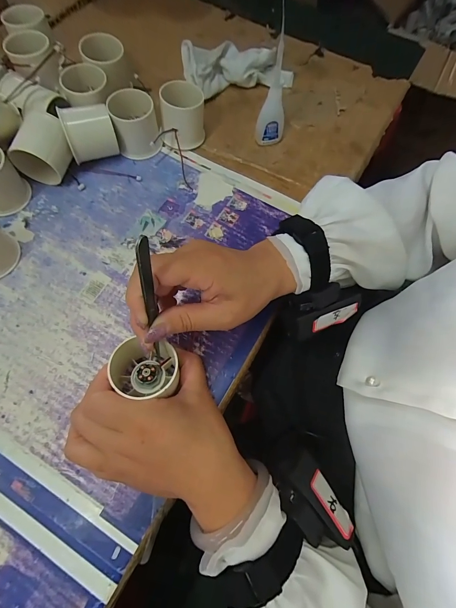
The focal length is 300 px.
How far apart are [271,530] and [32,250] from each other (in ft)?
1.08

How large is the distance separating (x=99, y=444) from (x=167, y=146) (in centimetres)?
33.8

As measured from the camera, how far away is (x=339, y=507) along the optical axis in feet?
0.75

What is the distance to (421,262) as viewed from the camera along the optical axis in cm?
30.2

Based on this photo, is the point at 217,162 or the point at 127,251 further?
the point at 217,162

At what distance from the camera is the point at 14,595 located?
0.672 ft

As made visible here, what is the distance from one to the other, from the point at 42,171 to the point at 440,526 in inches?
17.26

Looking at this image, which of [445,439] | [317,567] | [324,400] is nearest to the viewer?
[445,439]

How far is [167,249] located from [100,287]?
7.9 centimetres

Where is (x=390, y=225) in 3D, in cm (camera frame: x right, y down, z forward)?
(14.9, -7.2, 27.2)

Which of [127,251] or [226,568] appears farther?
[127,251]

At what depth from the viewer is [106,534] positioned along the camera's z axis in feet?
0.73

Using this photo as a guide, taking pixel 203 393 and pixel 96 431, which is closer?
pixel 96 431

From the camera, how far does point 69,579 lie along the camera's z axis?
0.21 m

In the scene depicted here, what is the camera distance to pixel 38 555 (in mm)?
216

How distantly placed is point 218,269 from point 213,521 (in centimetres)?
17.3

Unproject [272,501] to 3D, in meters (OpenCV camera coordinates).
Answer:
(0.031, 0.138, 0.208)

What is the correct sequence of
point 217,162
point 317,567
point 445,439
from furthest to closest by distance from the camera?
point 217,162, point 317,567, point 445,439

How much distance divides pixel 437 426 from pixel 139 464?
19.4 centimetres

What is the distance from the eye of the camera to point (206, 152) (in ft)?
1.23

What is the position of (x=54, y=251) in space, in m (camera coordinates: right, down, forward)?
(-0.182, -0.055, 0.310)

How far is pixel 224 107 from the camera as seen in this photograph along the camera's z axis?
1.347 ft

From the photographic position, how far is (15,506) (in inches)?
8.88
